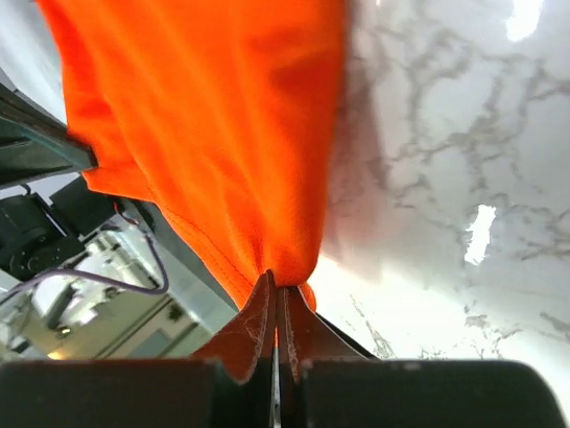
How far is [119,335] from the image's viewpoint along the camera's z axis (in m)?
4.178

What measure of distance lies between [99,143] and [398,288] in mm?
192

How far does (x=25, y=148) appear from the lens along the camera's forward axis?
0.789 feet

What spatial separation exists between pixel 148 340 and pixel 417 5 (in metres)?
4.773

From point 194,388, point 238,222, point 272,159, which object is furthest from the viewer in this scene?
point 238,222

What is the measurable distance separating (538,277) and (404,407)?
83 millimetres

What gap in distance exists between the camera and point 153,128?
0.203 m

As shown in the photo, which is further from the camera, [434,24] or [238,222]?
[238,222]

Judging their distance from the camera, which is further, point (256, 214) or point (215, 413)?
point (256, 214)

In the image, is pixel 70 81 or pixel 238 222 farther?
pixel 70 81

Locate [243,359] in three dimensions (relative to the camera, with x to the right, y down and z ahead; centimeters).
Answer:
(-0.8, 2.7, 7.4)

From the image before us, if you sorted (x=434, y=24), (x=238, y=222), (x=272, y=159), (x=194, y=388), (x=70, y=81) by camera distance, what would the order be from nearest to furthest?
(x=194, y=388)
(x=434, y=24)
(x=272, y=159)
(x=238, y=222)
(x=70, y=81)

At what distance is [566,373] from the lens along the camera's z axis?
0.367ft

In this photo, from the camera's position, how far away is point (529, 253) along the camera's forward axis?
0.094 m

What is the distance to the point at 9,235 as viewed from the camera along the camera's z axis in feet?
1.389

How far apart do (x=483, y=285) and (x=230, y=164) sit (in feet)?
0.324

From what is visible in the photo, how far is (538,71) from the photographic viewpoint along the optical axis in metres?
0.068

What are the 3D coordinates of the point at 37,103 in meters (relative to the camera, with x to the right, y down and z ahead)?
(-0.335, -0.149, 0.550)

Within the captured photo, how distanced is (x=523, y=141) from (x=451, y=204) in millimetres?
28

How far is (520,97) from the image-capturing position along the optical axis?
7.2 centimetres

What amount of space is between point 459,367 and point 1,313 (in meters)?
0.967

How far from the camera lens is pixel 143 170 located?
23.3cm

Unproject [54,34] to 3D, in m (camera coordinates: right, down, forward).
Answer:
(-0.119, -0.093, 0.212)
